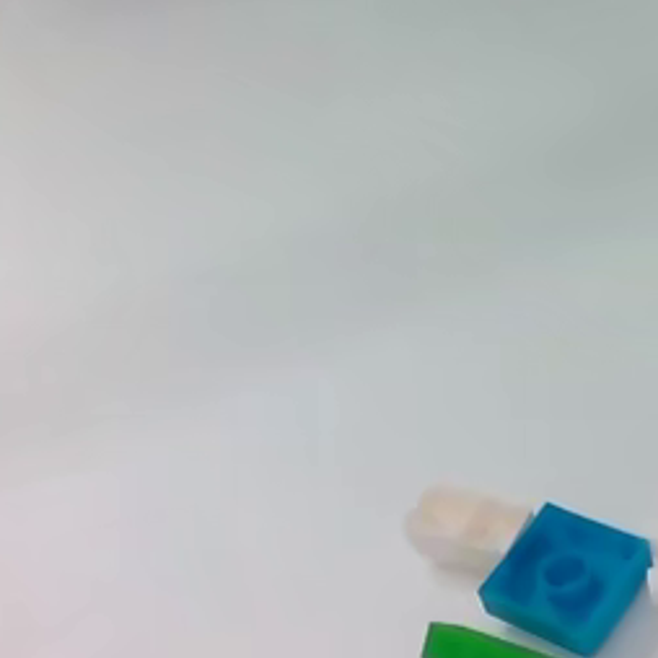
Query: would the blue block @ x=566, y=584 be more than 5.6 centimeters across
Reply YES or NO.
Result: NO
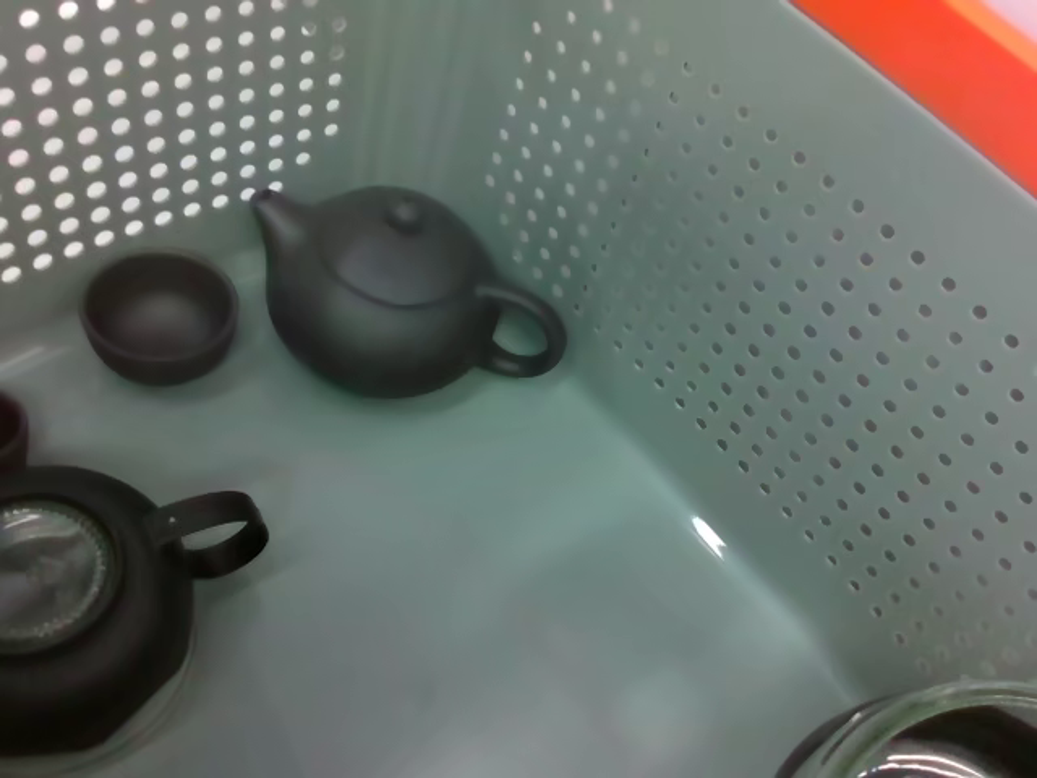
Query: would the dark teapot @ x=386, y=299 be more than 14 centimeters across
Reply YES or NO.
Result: NO
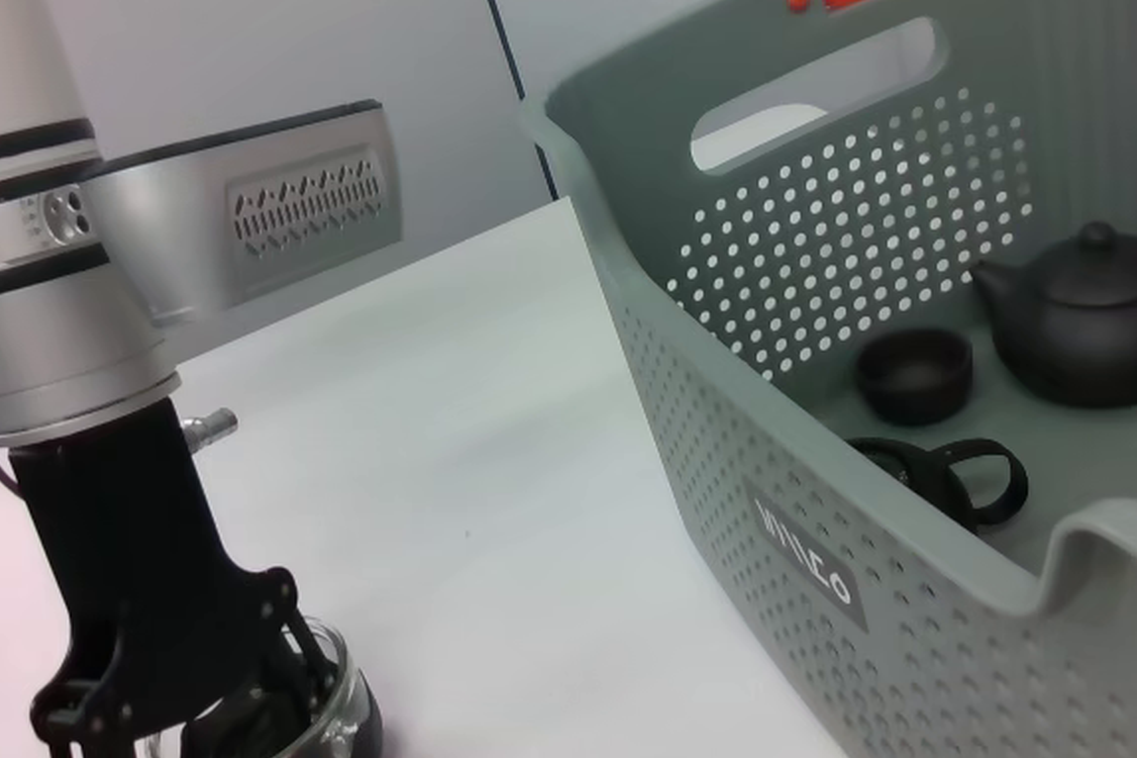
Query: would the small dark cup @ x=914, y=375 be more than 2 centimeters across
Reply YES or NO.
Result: YES
